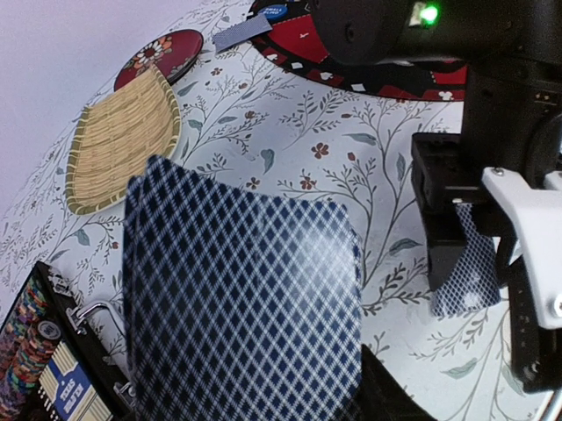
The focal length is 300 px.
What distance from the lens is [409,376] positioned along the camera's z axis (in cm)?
17.1

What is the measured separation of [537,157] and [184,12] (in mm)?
619

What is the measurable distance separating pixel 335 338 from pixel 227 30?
453 millimetres

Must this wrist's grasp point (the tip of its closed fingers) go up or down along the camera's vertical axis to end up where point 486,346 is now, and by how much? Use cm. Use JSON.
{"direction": "down", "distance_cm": 4.8}

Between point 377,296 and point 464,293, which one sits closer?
point 464,293

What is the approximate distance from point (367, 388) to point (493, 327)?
0.172 m

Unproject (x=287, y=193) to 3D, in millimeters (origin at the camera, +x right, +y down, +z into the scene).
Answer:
(8, -12, 257)

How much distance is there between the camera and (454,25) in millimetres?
61

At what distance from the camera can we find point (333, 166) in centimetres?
25.7

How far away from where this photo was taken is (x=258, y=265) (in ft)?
0.224

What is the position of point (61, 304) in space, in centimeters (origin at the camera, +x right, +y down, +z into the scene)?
(-21.2, 9.6, 22.8)

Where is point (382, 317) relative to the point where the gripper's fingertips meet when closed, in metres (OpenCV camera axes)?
(0.073, 0.027, 0.101)

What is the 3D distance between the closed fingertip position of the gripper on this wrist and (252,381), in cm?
3.9

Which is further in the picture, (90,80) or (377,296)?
(90,80)

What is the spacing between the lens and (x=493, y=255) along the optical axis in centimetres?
16.7

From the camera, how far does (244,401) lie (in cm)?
5.6

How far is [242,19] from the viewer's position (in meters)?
0.418

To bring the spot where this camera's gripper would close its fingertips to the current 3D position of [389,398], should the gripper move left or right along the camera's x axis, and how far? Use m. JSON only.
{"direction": "right", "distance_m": 0.026}

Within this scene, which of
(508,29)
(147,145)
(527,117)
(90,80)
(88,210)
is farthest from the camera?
(90,80)

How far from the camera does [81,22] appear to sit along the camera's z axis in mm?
351

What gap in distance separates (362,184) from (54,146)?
0.493 m

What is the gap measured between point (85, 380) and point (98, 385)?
2.9 centimetres

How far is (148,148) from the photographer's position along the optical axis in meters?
0.315

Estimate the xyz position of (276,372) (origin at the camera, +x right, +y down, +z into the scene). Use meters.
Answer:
(-0.001, 0.037, 0.061)

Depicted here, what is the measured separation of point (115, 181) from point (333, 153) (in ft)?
0.785

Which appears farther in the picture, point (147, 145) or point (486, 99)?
point (147, 145)

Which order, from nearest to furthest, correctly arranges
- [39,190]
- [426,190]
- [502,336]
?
[426,190], [502,336], [39,190]
